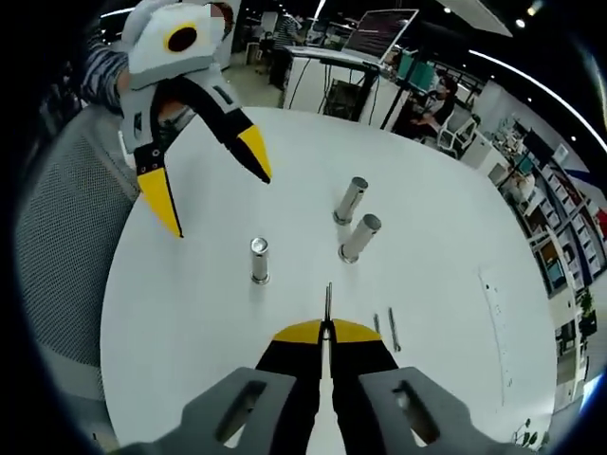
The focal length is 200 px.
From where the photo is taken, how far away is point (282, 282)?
7.70 inches

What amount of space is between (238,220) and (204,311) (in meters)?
0.11

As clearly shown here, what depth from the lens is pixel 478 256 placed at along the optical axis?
0.31 meters

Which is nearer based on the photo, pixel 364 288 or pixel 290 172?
pixel 364 288

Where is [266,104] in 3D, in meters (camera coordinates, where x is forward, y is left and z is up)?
(2.048, 0.607, 1.557)

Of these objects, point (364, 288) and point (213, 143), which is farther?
point (213, 143)

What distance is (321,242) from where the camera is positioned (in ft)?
0.77

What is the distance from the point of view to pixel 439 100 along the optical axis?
57.43 inches

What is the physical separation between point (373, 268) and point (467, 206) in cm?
38.2

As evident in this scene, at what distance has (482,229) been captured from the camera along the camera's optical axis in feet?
1.21

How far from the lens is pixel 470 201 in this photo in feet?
1.41

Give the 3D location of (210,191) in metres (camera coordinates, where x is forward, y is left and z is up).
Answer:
(0.237, 0.140, 0.053)

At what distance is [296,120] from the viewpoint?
0.41 metres

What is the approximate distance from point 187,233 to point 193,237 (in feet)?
0.04

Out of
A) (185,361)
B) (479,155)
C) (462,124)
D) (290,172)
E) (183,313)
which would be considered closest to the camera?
(185,361)

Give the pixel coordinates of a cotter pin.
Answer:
(329,299)

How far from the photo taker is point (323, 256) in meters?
0.23

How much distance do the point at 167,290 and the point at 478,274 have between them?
0.47m
